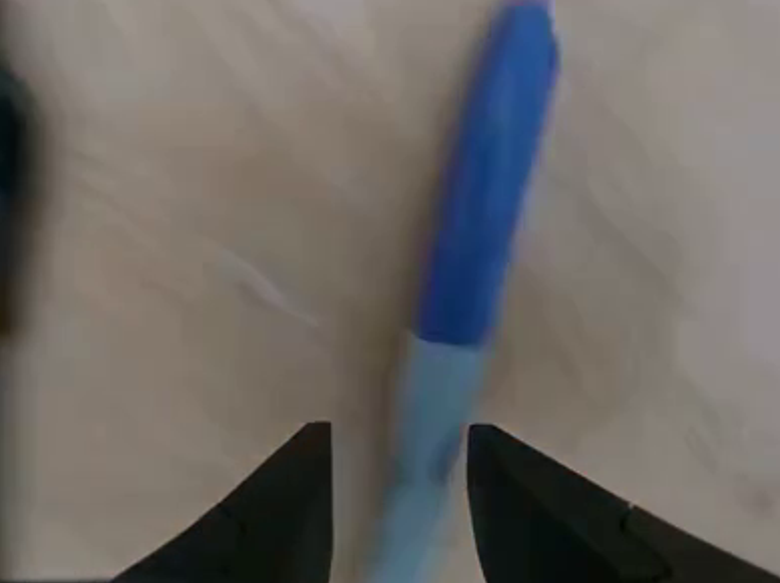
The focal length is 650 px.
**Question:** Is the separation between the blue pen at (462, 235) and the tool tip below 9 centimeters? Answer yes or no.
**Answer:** Yes

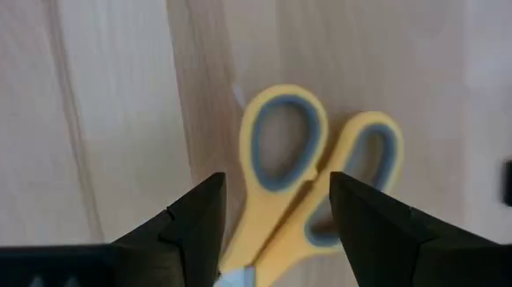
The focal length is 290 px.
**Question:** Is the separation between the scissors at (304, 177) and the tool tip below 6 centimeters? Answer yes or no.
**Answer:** Yes

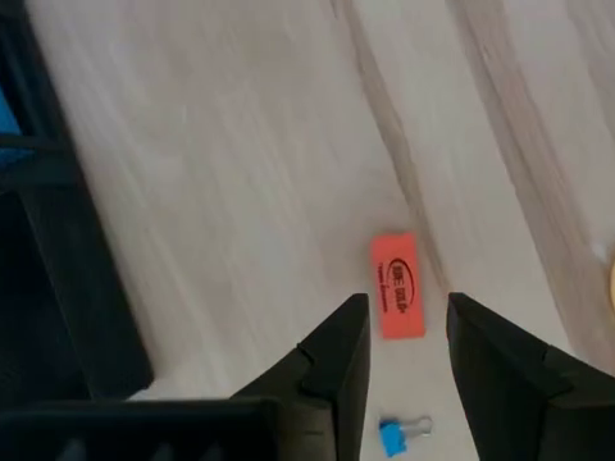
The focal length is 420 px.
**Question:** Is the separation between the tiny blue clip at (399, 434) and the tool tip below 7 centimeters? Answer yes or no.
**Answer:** No

